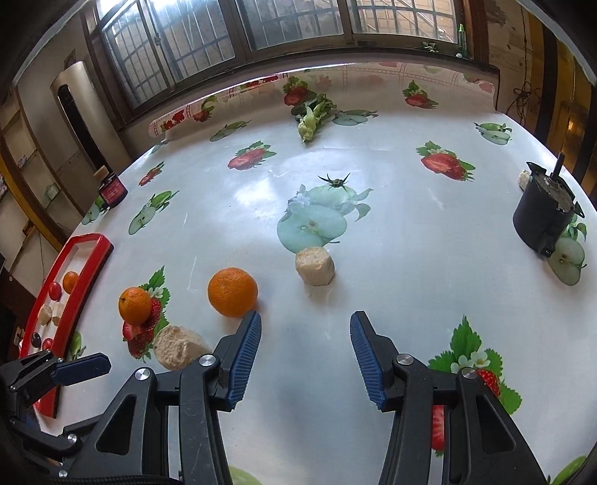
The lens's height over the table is 14.2 cm.
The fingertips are 1.9 cm off the table.
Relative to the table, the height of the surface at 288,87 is 4.6 cm.
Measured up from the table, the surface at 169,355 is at 2.6 cm.
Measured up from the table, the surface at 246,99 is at 4.4 cm.
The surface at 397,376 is 5.2 cm above the table.
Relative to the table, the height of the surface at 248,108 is 1.9 cm.
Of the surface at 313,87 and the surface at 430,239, the surface at 313,87 is higher.
